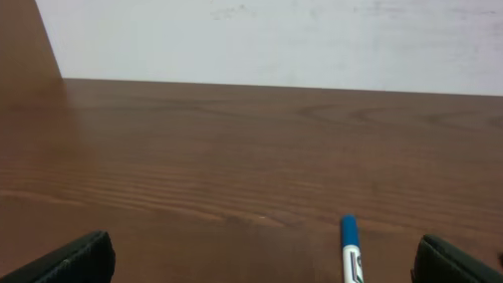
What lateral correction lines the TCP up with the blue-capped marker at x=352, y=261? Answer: right 76 millimetres
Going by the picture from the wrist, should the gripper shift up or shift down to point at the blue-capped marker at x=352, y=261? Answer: down
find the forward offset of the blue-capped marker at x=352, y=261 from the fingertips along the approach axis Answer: 122 millimetres
